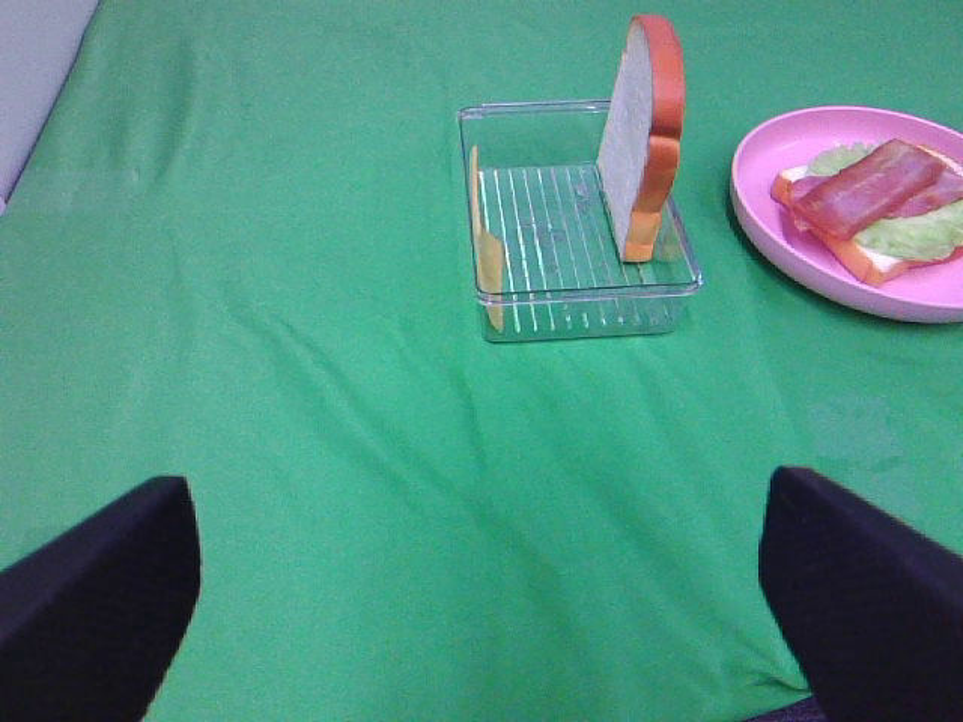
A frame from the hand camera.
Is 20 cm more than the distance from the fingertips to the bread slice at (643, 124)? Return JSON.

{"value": false}

